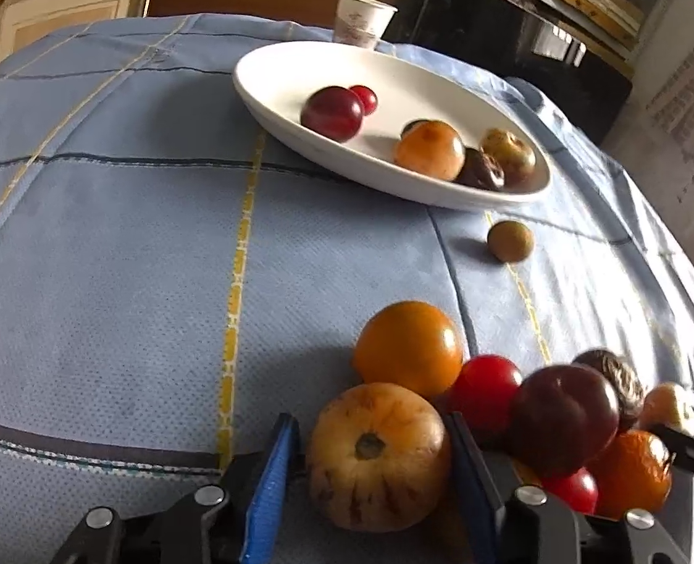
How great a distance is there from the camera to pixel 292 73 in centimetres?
29.3

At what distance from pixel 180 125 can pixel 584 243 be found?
333mm

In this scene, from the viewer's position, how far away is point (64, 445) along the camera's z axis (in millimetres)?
95

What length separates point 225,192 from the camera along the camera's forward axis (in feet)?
0.636

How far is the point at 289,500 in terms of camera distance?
107 mm

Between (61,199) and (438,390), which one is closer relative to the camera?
(438,390)

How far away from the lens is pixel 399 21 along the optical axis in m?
1.048

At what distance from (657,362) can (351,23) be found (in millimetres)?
477

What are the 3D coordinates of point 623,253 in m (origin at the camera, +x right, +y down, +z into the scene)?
(0.266, -0.037, 0.299)

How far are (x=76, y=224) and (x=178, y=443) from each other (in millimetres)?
124

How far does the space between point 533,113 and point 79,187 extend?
0.560 meters

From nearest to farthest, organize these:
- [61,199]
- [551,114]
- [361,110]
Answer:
1. [61,199]
2. [361,110]
3. [551,114]

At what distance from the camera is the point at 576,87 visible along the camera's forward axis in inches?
46.15

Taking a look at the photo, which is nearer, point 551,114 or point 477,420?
point 477,420

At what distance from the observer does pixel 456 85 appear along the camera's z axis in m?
0.352

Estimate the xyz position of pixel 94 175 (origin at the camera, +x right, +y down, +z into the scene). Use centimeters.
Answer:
(-14.6, -6.7, 18.0)

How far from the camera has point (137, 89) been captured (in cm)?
25.7

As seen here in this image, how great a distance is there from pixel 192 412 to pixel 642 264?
38.2cm

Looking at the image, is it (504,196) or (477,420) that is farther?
(504,196)

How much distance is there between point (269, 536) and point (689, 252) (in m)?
1.657

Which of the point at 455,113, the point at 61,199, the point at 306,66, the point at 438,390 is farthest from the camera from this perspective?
the point at 455,113

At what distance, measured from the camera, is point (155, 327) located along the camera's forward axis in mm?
135

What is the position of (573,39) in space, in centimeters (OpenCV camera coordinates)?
(82.0, -95.9, 102.9)
